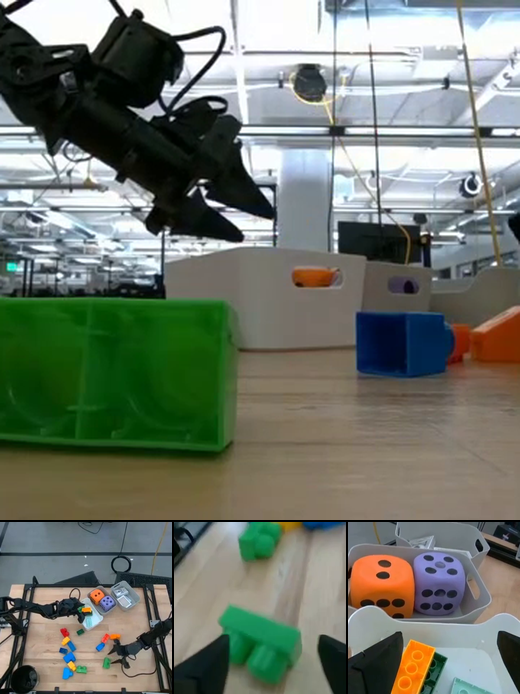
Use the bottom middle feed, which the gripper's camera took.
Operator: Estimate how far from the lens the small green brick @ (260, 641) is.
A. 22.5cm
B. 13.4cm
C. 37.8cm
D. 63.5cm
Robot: B
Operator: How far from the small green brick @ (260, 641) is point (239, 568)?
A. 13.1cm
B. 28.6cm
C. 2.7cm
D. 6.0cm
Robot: A
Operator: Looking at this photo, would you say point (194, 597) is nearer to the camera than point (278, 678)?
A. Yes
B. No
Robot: B
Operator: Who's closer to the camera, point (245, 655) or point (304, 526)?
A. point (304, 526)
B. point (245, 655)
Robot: B
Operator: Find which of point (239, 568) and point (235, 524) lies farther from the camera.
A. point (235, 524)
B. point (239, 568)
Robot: A
